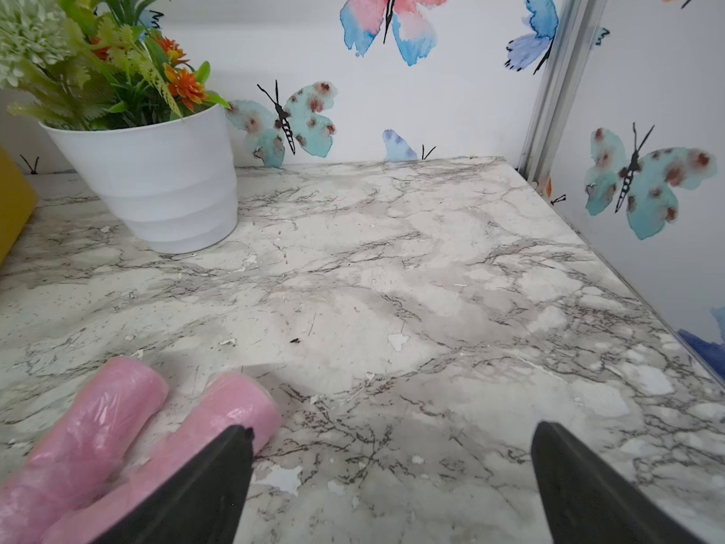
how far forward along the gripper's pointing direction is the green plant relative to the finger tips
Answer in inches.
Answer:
7.2
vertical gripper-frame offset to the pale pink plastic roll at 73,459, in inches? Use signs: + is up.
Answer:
-2.4
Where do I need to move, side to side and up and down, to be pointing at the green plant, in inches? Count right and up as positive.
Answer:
-8.0, +4.4
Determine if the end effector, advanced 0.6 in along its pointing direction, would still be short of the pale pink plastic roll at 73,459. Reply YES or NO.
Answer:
YES
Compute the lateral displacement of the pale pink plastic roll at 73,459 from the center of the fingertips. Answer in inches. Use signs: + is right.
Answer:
-6.2
